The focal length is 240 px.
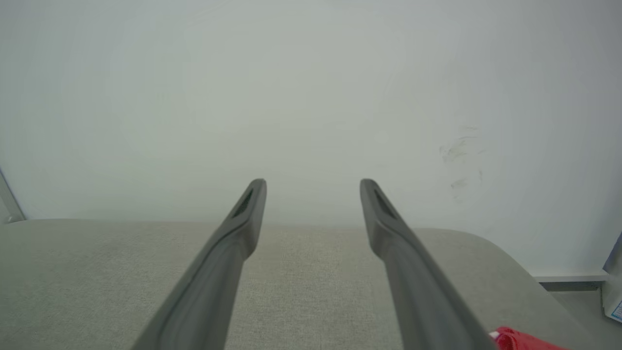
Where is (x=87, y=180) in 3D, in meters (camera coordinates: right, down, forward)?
(-0.679, 0.021, 0.704)

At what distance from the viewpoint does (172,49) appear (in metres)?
0.550

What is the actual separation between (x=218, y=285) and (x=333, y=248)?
35.8 cm

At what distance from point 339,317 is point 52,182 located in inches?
38.41

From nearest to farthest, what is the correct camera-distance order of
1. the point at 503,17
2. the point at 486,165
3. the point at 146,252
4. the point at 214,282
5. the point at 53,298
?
1. the point at 214,282
2. the point at 53,298
3. the point at 146,252
4. the point at 503,17
5. the point at 486,165

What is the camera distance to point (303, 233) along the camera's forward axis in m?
0.453

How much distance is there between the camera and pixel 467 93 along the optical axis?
0.529 m

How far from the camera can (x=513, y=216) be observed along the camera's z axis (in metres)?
0.622

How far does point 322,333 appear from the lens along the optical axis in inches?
10.30

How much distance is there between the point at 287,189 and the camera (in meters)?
0.649

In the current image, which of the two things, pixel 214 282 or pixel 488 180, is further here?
pixel 488 180

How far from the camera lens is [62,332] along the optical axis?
255 mm

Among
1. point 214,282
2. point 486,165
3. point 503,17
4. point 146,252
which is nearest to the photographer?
point 214,282

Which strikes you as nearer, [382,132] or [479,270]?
[479,270]

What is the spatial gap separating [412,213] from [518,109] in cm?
34.7

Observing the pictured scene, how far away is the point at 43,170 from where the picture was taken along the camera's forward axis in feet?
2.322

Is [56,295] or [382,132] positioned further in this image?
[382,132]

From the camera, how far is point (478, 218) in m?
0.633

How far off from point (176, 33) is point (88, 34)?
23.8 cm

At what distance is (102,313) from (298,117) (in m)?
0.488

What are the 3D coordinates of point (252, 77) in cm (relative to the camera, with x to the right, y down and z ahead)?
(-13.3, -22.7, 55.6)

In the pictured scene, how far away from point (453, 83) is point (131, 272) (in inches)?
27.87

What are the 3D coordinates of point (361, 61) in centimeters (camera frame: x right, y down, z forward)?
(11.6, -24.8, 52.5)
